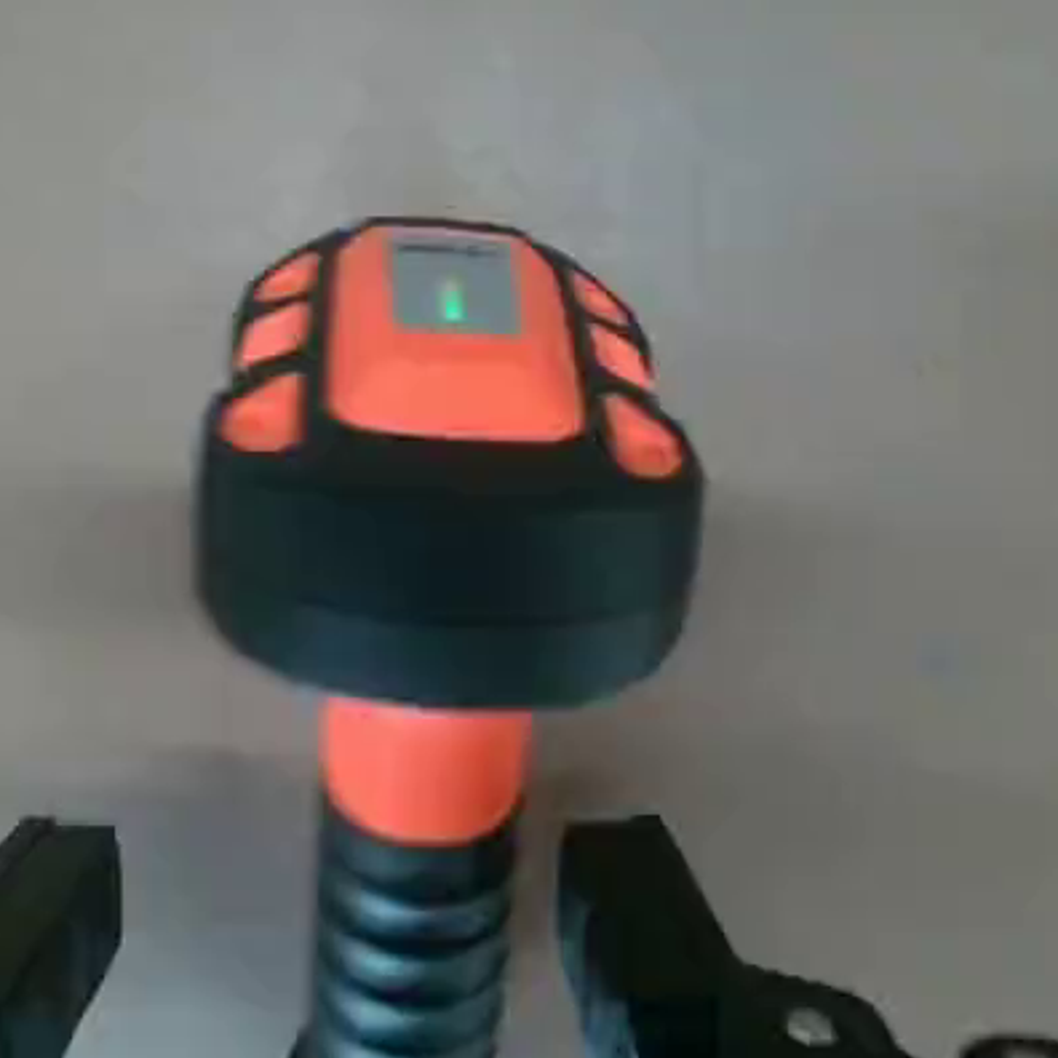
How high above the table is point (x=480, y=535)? It's 9.2cm up.
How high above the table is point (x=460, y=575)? It's 9.3cm up.
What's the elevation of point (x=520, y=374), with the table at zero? It's 7.3cm up.
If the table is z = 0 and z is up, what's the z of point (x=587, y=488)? Its height is 8.8cm.
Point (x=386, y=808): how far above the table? It's 7.6cm up.
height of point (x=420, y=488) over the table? It's 9.1cm up.
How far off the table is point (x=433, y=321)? It's 6.4cm up.
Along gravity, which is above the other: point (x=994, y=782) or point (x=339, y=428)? Point (x=339, y=428) is higher.
